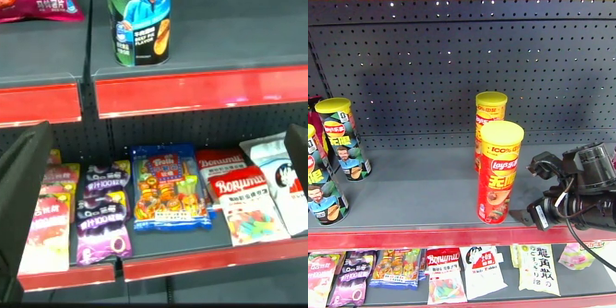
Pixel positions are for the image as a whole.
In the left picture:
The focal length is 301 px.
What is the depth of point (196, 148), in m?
0.818
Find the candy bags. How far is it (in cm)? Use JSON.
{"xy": [171, 187], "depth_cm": 68.1}
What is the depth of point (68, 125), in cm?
71.6
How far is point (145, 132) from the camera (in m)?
0.760
